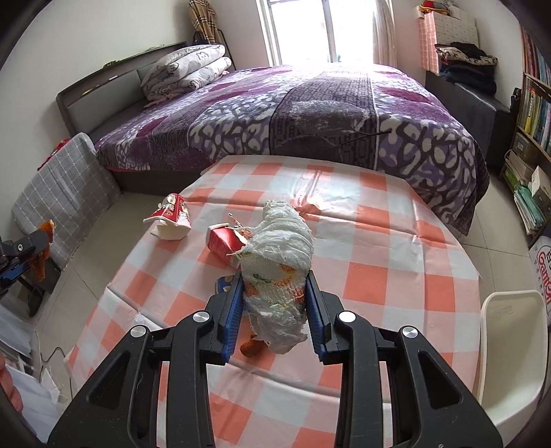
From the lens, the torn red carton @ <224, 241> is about 288 millimetres away.
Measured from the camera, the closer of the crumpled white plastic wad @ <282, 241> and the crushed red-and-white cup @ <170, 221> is the crumpled white plastic wad.
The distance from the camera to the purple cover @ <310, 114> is 454 millimetres.
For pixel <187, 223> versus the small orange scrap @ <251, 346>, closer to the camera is the small orange scrap @ <251, 346>.
